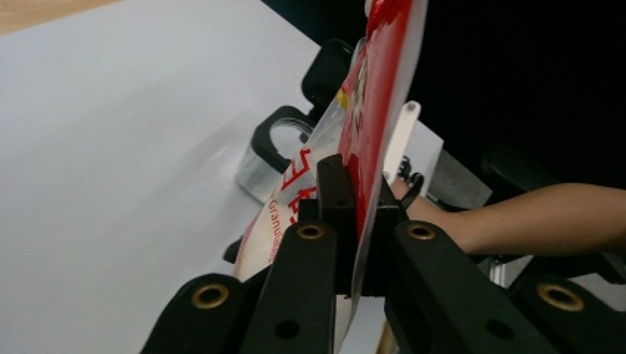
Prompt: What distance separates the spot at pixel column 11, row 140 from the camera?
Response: 28.3 centimetres.

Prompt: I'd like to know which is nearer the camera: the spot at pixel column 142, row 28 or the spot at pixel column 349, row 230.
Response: The spot at pixel column 349, row 230.

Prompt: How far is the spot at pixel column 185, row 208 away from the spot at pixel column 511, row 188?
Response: 42.1 centimetres.

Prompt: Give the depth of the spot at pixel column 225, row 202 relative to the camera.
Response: 34.2 centimetres.

